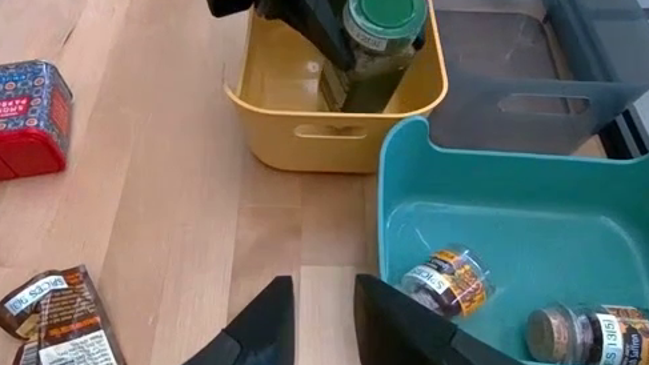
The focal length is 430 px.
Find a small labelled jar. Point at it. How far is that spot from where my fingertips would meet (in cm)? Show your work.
Where the fingertips would meet: at (317, 299), depth ≈ 10.9 cm
Small labelled jar: at (447, 284), depth ≈ 24.7 cm
Ahead = object depth − fingertip depth = 24.7 − 10.9 = 13.8 cm
Right of the fingertips ≈ 8.8 cm
Down from the fingertips ≈ 1.5 cm
Distance = √(ahead² + right² + down²) = √(13.8² + 8.8² + 1.5²) = 16.4 cm
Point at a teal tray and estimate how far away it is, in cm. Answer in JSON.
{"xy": [583, 227], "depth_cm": 30.9}
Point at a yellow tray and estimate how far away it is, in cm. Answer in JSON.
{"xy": [304, 139], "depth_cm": 30.1}
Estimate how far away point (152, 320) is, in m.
0.291
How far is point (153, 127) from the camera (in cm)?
38.1
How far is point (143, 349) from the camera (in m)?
0.281
